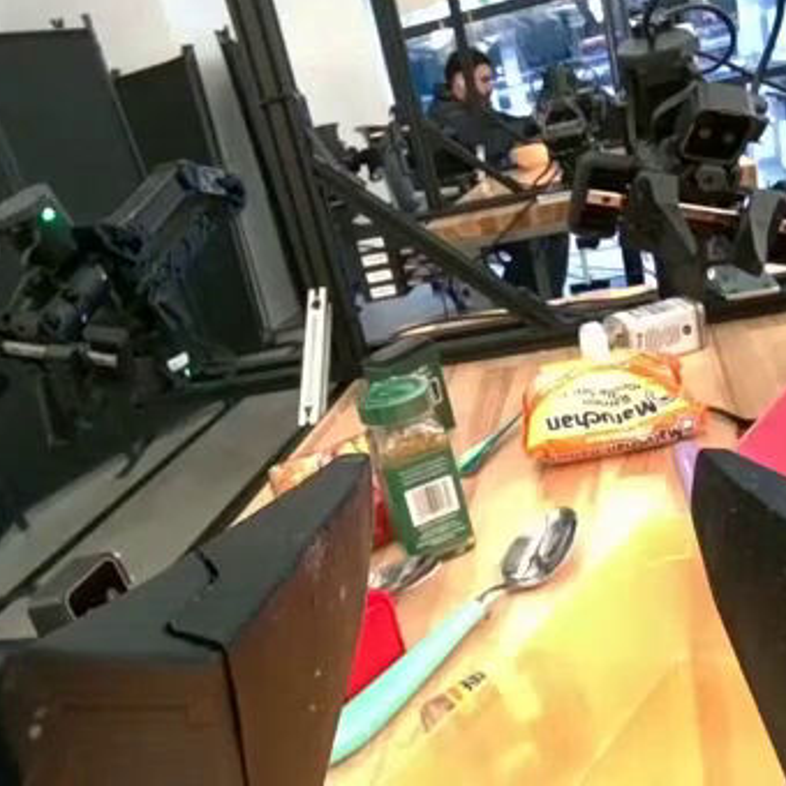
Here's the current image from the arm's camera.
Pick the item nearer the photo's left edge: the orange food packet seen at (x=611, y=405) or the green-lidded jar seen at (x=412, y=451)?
the green-lidded jar
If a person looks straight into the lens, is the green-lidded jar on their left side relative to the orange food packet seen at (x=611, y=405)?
no
